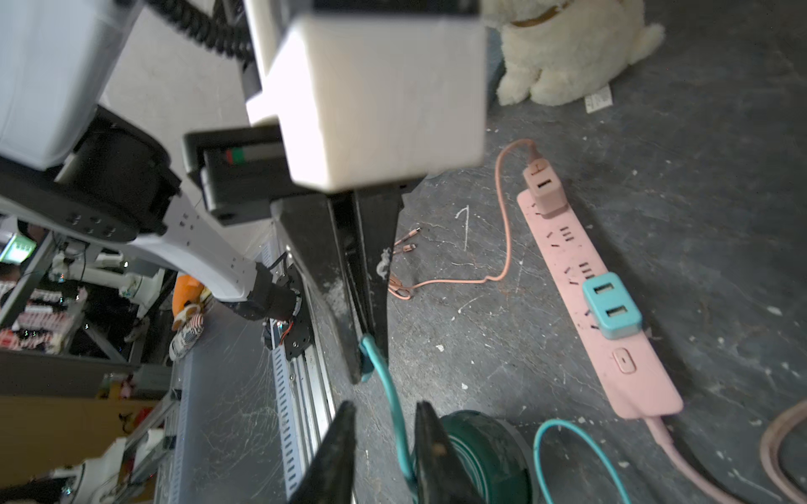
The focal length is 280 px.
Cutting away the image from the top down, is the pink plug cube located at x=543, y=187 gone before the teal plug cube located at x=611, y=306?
yes
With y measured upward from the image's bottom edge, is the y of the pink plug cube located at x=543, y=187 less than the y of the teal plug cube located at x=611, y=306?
no
